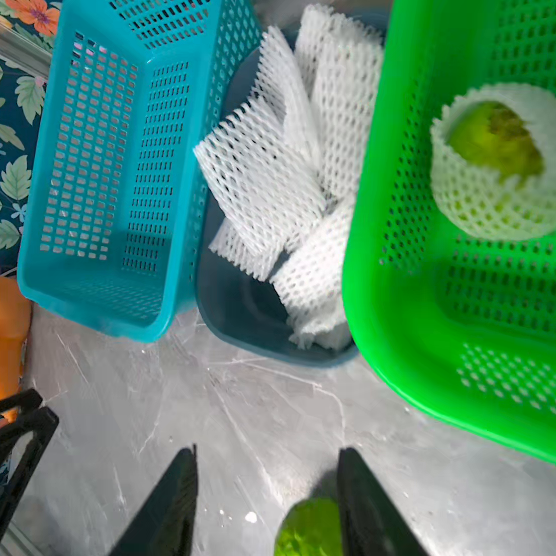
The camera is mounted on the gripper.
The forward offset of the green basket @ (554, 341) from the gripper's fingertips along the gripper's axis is 11.4 centimeters.
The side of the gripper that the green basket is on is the right.
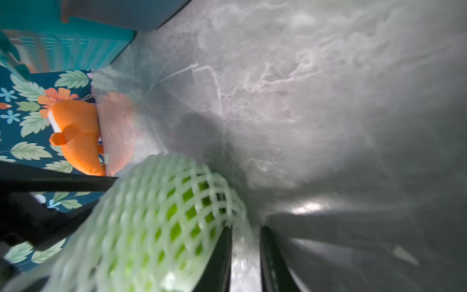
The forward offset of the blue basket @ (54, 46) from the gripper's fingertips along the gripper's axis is 13.7 centimeters.
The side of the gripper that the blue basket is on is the left.
